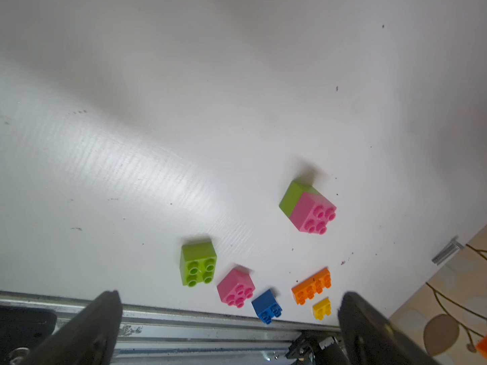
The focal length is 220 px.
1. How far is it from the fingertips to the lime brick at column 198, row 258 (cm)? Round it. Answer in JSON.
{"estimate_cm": 12}
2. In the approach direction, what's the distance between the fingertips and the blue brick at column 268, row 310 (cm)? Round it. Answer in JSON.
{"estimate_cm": 13}
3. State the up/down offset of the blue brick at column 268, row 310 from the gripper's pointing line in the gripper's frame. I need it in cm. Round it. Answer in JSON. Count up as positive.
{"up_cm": -20}
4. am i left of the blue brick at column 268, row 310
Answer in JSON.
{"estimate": true}
